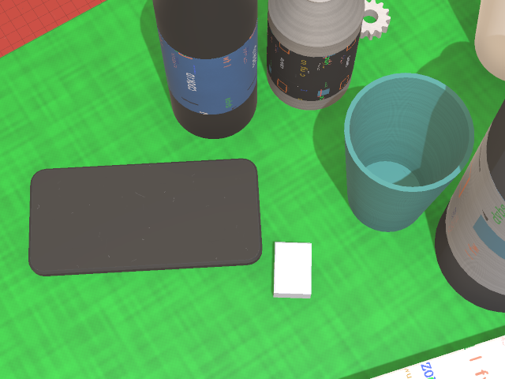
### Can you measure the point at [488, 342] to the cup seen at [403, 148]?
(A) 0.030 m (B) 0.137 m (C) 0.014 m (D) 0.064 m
(B)

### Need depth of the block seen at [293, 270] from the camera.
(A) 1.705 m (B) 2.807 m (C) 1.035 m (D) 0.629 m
(D)

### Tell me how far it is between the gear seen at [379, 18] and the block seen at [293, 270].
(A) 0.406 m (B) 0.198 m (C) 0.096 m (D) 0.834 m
(B)

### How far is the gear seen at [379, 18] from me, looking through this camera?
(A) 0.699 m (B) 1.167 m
(A)

